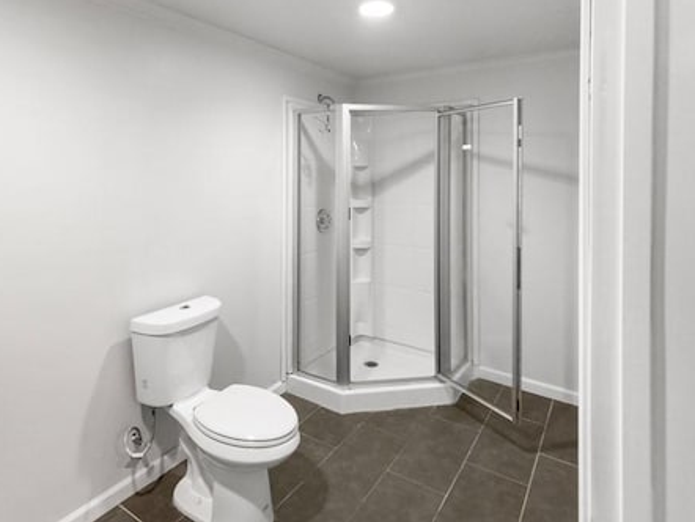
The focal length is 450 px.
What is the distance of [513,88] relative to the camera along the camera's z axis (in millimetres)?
3009

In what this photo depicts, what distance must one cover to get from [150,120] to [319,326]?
1810 mm

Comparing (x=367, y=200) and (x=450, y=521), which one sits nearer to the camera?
(x=450, y=521)

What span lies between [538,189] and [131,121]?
8.00ft

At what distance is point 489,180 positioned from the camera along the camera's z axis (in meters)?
3.09

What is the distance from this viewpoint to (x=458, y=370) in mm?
3156

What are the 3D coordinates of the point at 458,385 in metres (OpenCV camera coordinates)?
(0.69, 0.78, 2.94)

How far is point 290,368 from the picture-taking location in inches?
121

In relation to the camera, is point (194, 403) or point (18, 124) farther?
point (194, 403)

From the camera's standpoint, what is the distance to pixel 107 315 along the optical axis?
1923 mm

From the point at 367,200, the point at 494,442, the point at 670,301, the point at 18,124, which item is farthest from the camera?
the point at 367,200

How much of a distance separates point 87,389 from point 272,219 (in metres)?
1.43

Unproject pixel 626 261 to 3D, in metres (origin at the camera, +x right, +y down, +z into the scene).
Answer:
(0.30, 0.00, 0.51)

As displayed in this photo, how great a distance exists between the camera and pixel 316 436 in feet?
8.46

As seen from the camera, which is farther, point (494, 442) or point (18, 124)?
point (494, 442)

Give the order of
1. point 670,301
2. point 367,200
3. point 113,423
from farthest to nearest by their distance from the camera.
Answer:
point 367,200 > point 113,423 > point 670,301

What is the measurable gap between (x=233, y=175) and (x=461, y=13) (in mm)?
1438

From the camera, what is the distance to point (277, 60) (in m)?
2.75

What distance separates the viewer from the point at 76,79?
1.74m

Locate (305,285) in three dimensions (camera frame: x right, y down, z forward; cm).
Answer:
(-30, 16, 313)

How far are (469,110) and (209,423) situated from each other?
2.25 metres

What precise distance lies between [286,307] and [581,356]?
2.55 m

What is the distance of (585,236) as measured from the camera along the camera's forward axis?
552 mm
